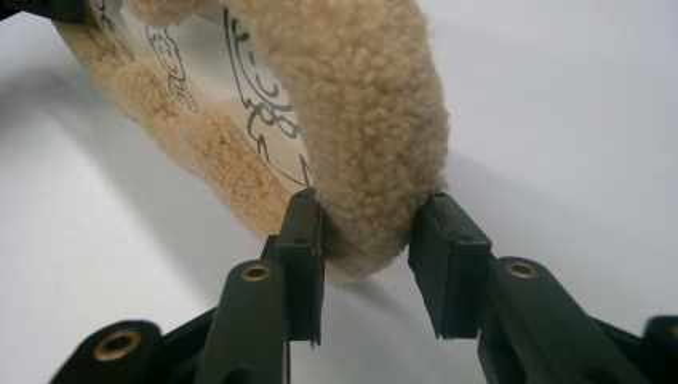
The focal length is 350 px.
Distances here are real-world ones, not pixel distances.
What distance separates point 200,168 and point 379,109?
0.125 metres

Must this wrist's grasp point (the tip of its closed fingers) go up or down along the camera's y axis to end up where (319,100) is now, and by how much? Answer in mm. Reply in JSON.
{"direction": "up", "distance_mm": 25}

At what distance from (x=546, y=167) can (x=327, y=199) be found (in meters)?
0.138

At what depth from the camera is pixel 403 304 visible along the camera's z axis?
144 mm

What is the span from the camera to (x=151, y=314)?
15.7cm

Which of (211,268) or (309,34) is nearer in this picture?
(309,34)

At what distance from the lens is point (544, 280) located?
6.6 centimetres

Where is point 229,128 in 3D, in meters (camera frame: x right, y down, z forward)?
(-0.050, -0.029, 0.159)

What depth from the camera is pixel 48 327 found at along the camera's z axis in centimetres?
16.0

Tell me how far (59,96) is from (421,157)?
31.4 centimetres

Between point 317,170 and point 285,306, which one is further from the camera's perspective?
point 317,170

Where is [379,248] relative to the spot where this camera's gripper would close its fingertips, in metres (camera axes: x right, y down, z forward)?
(0.002, 0.008, -0.022)

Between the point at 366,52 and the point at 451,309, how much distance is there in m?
0.057

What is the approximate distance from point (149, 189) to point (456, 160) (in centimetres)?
17.4

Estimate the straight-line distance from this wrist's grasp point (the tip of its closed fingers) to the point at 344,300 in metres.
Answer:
0.054

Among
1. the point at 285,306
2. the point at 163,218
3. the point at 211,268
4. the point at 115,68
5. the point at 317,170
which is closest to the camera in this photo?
the point at 285,306

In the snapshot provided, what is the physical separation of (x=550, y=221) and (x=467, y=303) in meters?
0.106

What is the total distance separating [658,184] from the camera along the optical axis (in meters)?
0.159

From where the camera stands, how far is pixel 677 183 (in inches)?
6.21

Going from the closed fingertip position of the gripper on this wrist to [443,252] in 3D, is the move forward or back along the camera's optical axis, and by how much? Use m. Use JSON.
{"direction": "back", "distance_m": 0.037}

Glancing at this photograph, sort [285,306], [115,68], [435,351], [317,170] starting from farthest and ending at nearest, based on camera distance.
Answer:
[115,68]
[435,351]
[317,170]
[285,306]

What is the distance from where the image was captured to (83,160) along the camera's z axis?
22.4 centimetres

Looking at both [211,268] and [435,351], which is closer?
[435,351]

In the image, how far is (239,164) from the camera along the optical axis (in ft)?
0.525

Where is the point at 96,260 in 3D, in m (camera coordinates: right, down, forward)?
(-0.125, 0.035, 0.178)

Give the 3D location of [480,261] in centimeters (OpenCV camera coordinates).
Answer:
(3.0, 1.5, 7.3)

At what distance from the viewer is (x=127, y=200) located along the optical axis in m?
0.199
